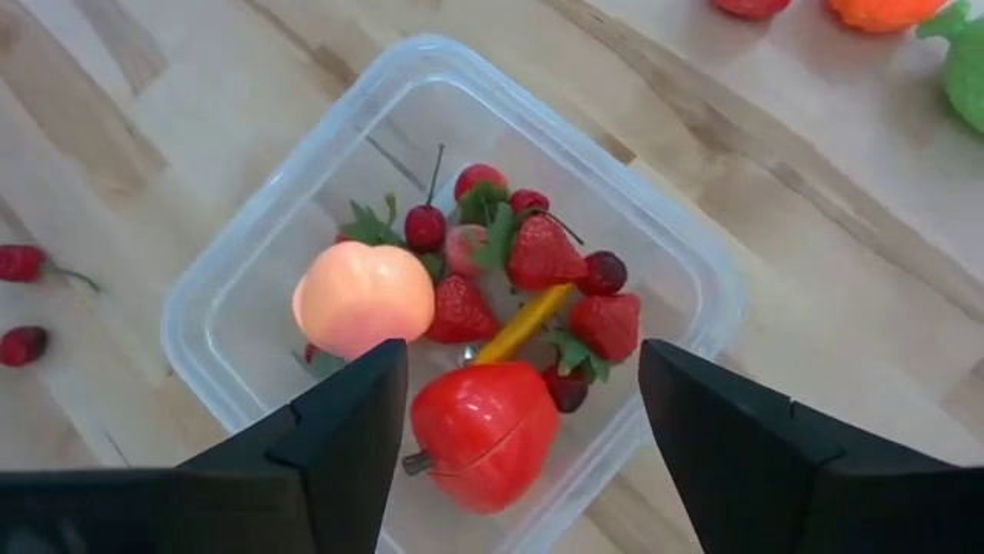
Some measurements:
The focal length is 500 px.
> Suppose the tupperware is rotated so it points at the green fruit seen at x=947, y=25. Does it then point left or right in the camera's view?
right
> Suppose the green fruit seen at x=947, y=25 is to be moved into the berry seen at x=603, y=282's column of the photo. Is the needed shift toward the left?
yes
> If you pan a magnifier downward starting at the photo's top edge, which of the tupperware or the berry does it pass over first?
the tupperware
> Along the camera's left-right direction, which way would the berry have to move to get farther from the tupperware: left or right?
right
